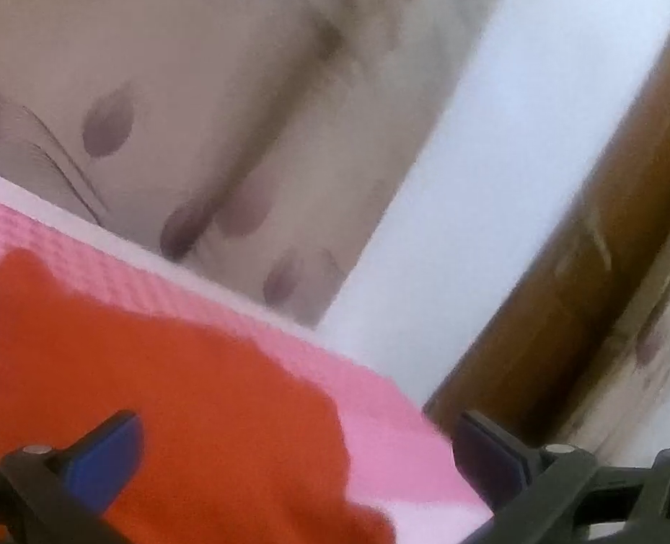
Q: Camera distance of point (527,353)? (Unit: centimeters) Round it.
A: ~113cm
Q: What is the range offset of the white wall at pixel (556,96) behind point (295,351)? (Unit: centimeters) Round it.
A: ~20cm
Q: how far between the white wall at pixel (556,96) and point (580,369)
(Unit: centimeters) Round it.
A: ~75cm
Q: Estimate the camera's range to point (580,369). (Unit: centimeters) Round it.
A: ~126cm
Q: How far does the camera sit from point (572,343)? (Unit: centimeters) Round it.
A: ~122cm
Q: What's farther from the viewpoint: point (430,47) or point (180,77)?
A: point (430,47)
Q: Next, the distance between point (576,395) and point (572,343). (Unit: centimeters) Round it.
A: ~14cm
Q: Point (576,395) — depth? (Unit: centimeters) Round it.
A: ~123cm
